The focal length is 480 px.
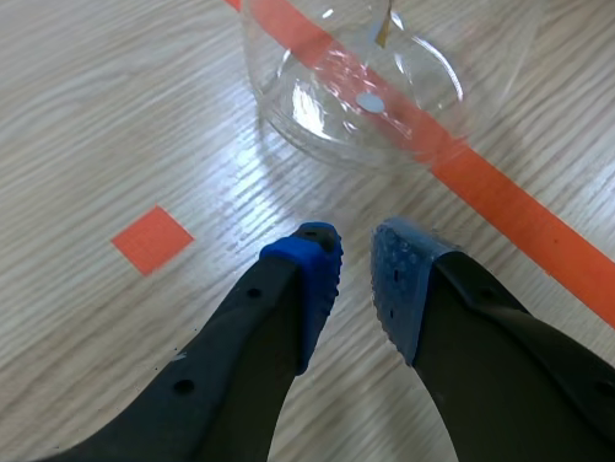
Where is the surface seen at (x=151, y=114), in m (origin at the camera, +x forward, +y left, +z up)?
(0.190, 0.061, 0.046)

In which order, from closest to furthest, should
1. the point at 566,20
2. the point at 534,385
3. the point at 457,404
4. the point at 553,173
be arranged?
the point at 534,385 < the point at 457,404 < the point at 553,173 < the point at 566,20

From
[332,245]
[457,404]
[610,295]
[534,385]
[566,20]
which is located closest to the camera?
[534,385]

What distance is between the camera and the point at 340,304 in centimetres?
15.5

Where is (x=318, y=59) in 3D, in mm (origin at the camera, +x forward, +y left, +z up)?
(199, -5, 71)

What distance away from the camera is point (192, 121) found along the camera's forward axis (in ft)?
0.617

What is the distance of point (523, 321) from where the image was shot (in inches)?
3.18

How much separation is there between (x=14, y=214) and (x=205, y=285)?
7.5cm

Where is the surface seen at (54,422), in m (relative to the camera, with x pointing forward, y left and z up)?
(0.140, 0.073, -0.055)

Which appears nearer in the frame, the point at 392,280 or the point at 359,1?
the point at 392,280

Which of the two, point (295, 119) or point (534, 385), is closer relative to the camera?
point (534, 385)

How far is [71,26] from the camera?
21.3 cm

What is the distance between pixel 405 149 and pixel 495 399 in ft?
0.374

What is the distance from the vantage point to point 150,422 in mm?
63

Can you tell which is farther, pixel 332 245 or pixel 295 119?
pixel 295 119

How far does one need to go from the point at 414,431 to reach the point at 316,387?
0.031 meters

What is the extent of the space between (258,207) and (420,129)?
69mm

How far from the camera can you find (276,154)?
0.181m

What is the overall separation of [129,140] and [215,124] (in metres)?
0.033

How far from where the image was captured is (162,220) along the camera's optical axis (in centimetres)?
16.9

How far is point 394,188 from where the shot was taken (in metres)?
0.173

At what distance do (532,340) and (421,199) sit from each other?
100 mm

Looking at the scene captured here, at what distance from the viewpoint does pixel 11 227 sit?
0.168 meters
